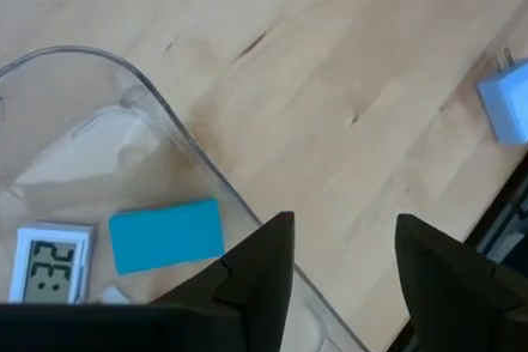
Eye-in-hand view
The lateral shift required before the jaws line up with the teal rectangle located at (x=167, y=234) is 9.5 cm to the left.
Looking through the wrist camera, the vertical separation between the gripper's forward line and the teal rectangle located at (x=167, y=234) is 6.4 cm down.
